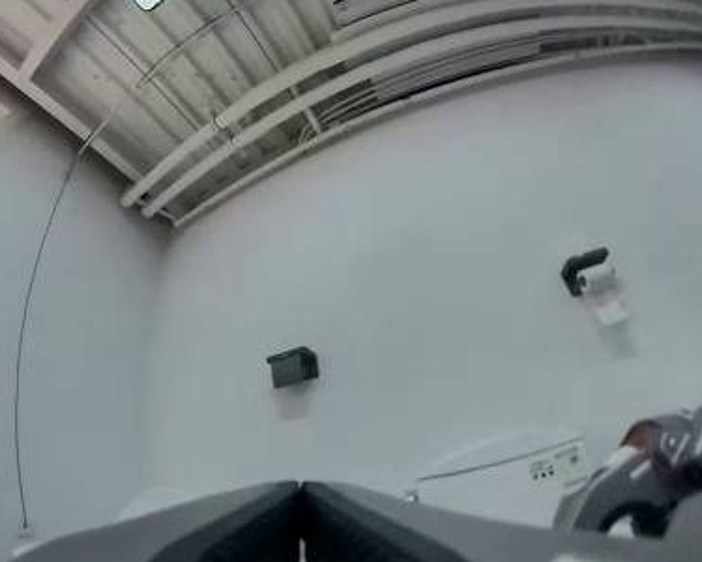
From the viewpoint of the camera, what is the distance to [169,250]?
6.529 ft

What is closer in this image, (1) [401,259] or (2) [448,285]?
(2) [448,285]

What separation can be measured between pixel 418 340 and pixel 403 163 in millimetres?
1003

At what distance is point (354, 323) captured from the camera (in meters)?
1.113

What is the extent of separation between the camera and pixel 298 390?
1.022 m

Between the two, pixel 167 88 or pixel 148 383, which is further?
pixel 167 88

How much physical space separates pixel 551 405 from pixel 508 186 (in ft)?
3.074

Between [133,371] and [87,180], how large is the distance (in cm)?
141.0

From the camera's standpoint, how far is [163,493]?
64.9cm

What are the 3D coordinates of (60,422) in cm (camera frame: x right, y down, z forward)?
(-132.9, 60.0, 76.6)

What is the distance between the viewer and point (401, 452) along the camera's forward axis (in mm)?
797

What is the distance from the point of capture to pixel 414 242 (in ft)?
4.064

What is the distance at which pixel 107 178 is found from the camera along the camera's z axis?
165.4cm

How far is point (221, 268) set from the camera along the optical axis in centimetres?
159.5

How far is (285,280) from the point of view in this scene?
1361 mm

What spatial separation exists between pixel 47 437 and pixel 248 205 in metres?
1.798

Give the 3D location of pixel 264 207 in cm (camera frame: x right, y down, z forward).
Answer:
(-53.6, -49.0, 177.2)

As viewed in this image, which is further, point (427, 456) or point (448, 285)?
point (448, 285)

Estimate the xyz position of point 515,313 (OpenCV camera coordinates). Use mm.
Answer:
(573, 94, 945)

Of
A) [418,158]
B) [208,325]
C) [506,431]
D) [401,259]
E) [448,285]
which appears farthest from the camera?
[418,158]

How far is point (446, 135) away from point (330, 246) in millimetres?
940

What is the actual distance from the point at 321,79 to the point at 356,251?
1313 mm

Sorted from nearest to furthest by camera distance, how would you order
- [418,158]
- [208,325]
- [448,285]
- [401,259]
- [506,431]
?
[506,431] < [448,285] < [401,259] < [208,325] < [418,158]
